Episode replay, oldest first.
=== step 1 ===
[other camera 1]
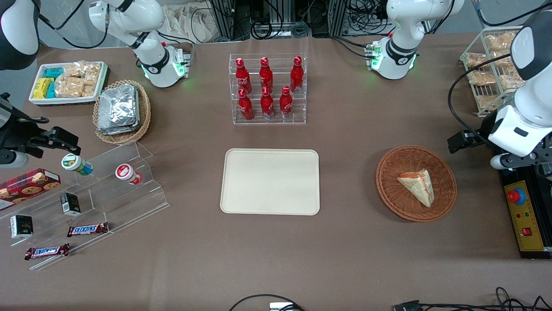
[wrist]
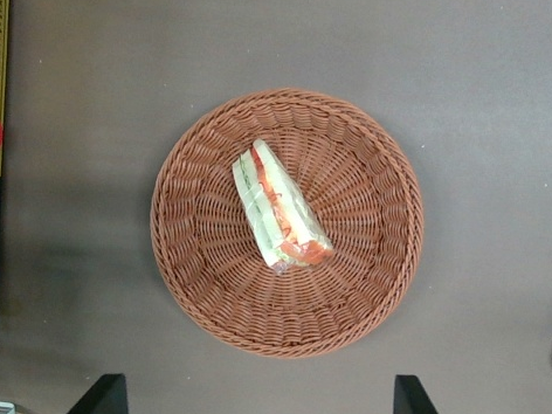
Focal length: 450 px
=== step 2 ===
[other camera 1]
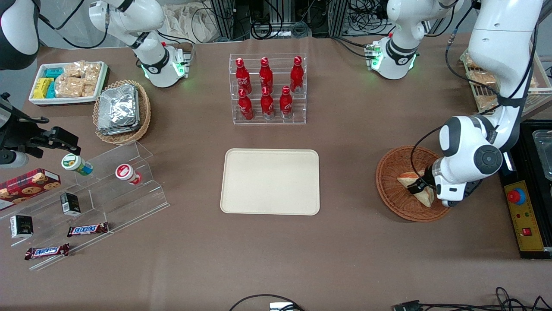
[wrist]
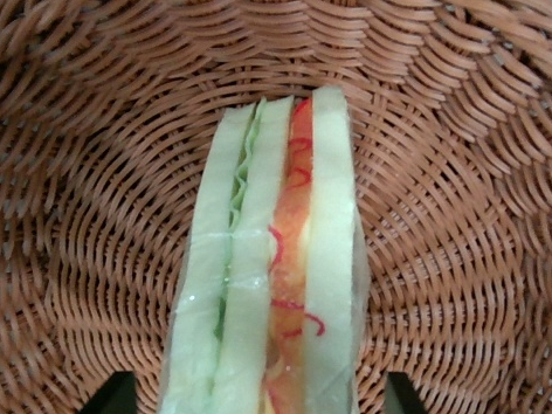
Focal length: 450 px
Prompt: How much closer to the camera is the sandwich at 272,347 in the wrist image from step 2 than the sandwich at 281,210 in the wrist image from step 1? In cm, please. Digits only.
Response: 32

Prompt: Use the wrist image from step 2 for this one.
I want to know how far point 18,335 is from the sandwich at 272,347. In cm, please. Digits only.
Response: 15

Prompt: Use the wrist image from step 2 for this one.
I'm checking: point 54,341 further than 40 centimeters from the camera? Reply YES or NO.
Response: NO

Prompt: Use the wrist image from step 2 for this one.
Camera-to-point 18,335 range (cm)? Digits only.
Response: 21

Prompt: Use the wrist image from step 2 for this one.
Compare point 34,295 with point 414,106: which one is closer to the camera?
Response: point 414,106

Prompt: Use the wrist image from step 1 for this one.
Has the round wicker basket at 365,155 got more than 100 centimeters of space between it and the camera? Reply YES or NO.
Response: NO

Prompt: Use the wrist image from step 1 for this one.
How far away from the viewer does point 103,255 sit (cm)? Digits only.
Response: 57

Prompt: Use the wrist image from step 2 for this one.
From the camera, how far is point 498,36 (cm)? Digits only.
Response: 13

